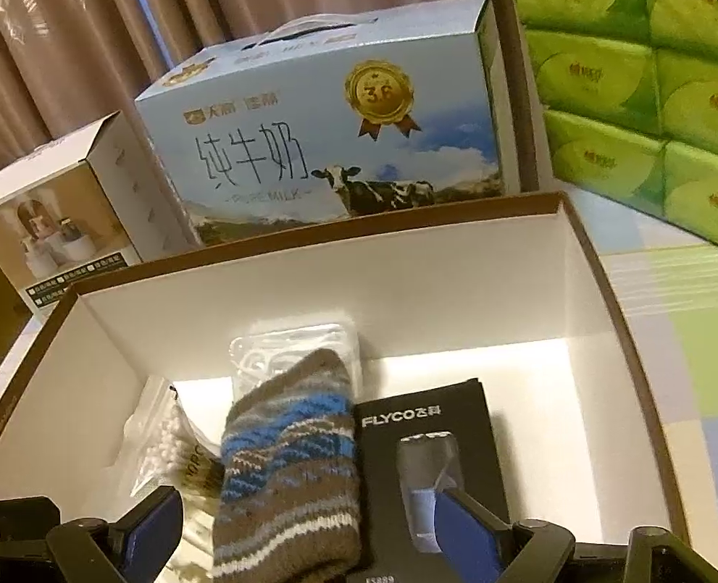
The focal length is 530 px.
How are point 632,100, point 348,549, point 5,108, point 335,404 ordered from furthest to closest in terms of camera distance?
point 5,108 > point 632,100 > point 335,404 > point 348,549

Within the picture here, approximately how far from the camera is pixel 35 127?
1.26 metres

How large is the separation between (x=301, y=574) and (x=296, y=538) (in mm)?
19

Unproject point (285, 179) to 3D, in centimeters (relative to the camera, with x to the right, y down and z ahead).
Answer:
(-5.6, -8.8, 41.3)

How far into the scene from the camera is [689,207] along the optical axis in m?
0.39

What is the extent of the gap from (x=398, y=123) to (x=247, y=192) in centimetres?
14.4

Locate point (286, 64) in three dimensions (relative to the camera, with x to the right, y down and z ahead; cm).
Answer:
(-4.6, -15.8, 34.8)

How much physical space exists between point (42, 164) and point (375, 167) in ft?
0.94

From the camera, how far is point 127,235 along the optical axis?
0.43 m

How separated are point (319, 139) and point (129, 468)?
0.918 ft

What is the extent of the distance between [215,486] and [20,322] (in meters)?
1.21

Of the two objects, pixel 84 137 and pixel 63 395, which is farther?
pixel 84 137

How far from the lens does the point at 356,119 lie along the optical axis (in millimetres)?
363

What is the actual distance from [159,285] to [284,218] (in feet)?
0.42

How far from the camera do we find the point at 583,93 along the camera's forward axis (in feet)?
1.38

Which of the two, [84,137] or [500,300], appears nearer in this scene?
[500,300]

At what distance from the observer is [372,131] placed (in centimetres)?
36.6

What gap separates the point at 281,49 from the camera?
1.203 ft

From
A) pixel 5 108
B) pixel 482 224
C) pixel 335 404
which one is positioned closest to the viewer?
pixel 335 404

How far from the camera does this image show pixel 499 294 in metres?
0.34

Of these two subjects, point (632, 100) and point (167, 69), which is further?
point (167, 69)

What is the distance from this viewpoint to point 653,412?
0.17m

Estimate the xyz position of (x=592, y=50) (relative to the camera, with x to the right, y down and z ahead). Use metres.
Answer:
(0.192, -0.202, 0.384)
